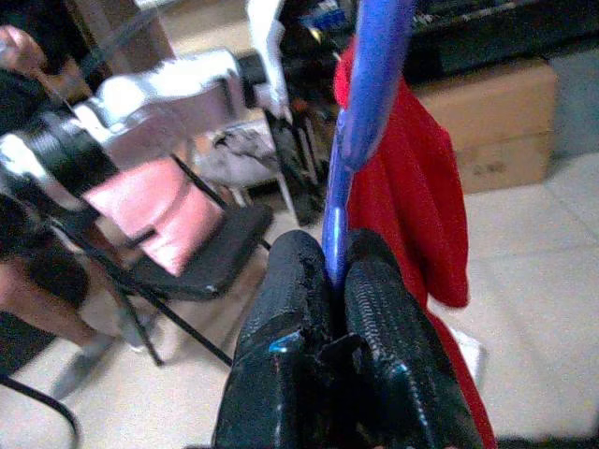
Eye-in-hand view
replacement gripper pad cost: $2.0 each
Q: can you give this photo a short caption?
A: a black gripper holds a long blue object in a cluttered room.
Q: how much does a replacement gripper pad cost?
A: $2.0 each
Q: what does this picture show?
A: it shows a black two-fingered gripper pinching a long blue object, with red fabric, a chair and a white robot arm behind it.
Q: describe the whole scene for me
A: a black gripper in the foreground is holding a long, shiny blue object in front of some bright red fabric. behind it there's a dark chair with a pink cushion, a blurry white and black robot arm, and a person's legs on the left. the floor is pale tile, and there's a cardboard box toward the back.
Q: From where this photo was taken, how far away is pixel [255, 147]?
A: Estimated at 1111 millimeters.
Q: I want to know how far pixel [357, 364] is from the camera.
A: 61 millimeters or so.
